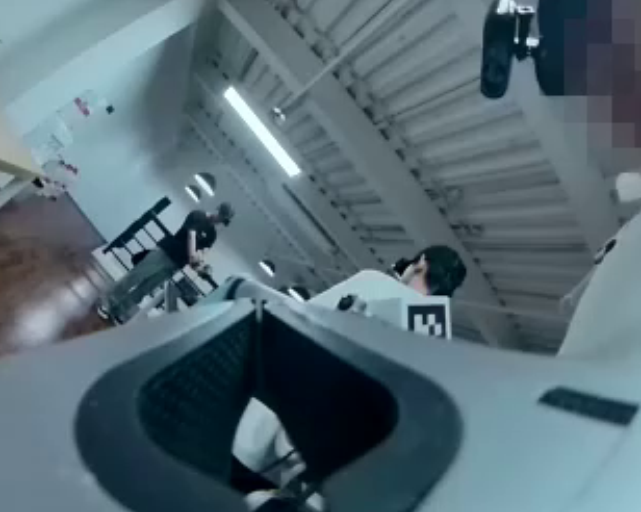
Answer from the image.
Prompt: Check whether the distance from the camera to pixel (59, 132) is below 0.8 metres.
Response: no

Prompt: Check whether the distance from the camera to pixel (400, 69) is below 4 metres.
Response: yes

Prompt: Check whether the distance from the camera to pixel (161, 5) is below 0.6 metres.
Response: no

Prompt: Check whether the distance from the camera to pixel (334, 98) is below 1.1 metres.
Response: no

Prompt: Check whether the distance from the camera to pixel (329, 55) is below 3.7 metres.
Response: yes

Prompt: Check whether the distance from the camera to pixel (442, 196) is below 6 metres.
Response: yes

